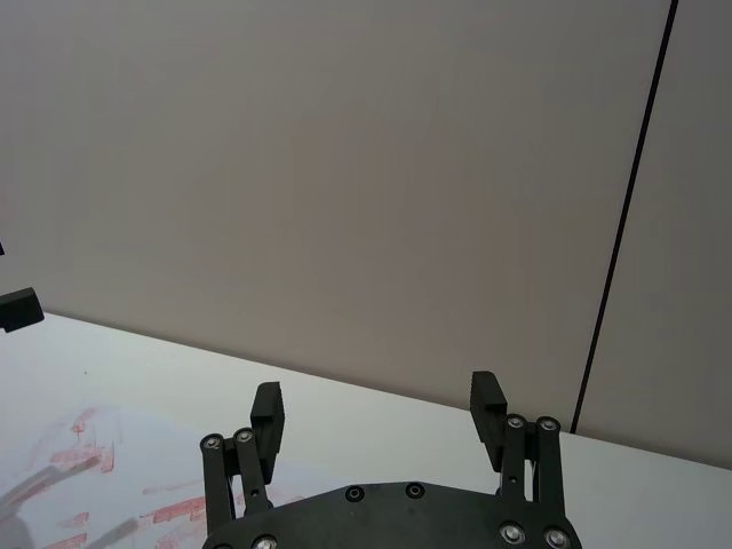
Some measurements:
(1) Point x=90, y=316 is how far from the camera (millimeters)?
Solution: About 606mm
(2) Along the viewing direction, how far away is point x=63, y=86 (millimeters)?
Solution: About 476mm
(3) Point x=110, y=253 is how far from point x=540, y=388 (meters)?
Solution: About 0.510m
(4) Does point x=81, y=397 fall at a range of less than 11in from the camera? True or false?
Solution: False
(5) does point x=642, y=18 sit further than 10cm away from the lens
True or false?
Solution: True
